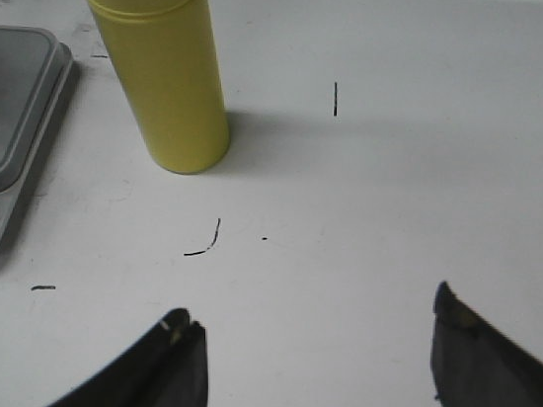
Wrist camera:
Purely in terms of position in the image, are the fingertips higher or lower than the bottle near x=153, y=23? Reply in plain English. In the image, the fingertips appear lower than the bottle near x=153, y=23.
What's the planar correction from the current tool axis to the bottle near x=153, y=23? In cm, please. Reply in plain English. Aligning the claw with the bottle near x=153, y=23 in the gripper frame takes 8.3 centimetres left and 7.1 centimetres up.
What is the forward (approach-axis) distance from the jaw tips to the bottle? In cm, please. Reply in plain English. For the fingertips to be even with the bottle, the arm must advance 16.8 centimetres.
